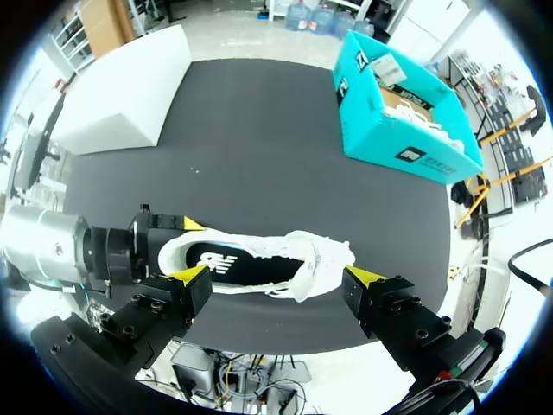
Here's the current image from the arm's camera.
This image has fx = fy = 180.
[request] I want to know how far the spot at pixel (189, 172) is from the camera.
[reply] Its depth is about 318mm.
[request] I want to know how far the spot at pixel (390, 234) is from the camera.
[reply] Its depth is about 333mm.
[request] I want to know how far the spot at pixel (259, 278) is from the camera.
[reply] Its depth is about 261mm.
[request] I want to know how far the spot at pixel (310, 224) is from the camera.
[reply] Its depth is about 321mm.
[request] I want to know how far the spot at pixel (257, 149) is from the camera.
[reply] Its depth is about 338mm.
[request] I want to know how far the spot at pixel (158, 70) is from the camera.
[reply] Its depth is about 237mm.
